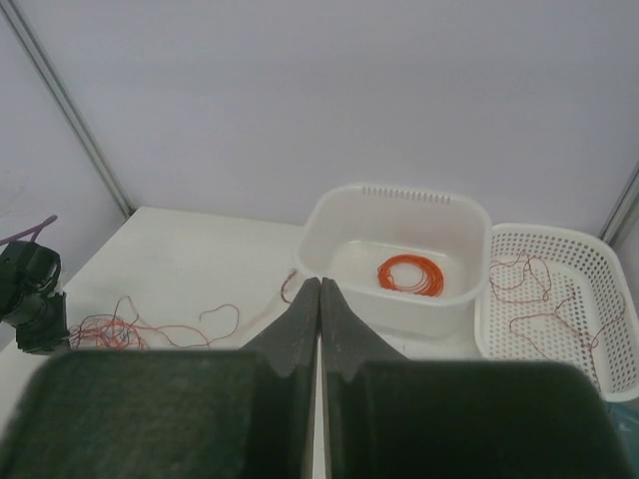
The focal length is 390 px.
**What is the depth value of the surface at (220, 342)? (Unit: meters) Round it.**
Relative to the camera, the surface at (220, 342) sits at a depth of 0.78 m.

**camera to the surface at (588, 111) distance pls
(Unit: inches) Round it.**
The surface at (588, 111) sits 25 in from the camera.

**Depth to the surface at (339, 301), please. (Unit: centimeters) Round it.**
From where the picture was taken, the surface at (339, 301) is about 11 cm away.

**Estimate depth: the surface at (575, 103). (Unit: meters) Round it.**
The surface at (575, 103) is at a depth of 0.63 m.

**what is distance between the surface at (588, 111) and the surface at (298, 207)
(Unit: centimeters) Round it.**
Between the surface at (588, 111) and the surface at (298, 207), the distance is 61 cm.

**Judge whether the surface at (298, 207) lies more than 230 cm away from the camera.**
No

